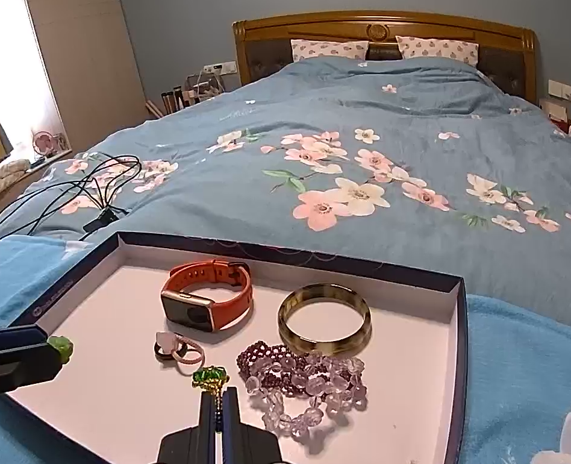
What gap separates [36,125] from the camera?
217.6 cm

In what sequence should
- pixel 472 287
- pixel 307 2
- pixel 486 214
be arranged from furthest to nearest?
1. pixel 307 2
2. pixel 486 214
3. pixel 472 287

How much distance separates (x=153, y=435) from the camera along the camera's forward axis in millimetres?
171

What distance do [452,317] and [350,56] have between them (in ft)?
6.316

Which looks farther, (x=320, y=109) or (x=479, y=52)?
(x=479, y=52)

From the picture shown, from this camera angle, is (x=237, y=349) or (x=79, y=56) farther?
(x=79, y=56)

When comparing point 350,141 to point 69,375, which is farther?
point 350,141

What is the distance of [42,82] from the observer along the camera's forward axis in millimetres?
1955

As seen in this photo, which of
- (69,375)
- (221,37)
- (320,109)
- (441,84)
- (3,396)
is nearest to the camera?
(3,396)

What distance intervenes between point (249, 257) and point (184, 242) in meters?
0.061

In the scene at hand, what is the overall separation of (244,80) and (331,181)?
198.1 centimetres

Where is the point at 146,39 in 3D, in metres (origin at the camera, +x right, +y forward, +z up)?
(-0.977, 2.481, 1.567)

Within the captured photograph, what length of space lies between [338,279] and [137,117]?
114.54 inches

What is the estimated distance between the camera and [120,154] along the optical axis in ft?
3.517

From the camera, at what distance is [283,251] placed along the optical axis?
27.4 centimetres

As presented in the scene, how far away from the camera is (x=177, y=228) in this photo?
0.516 m

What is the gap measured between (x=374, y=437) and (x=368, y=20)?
7.189 ft

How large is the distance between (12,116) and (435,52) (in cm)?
262.3

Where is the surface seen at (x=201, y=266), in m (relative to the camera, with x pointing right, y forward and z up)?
(-0.066, 0.285, -0.026)

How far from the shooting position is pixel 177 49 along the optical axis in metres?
2.451

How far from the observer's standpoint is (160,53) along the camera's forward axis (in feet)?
8.248

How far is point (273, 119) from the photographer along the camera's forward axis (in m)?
0.943

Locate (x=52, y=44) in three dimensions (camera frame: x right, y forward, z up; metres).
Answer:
(-1.433, 1.907, 1.369)
